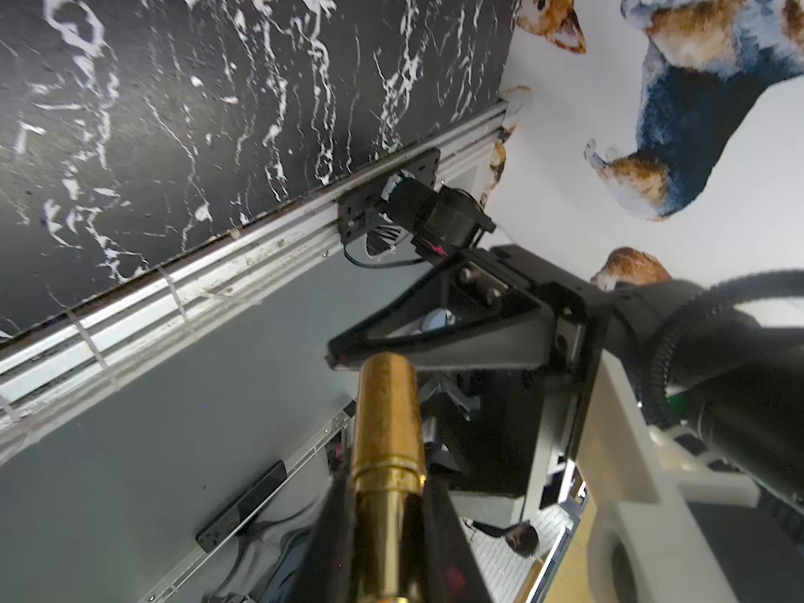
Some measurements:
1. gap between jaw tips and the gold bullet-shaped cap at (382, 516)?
0.4 inches
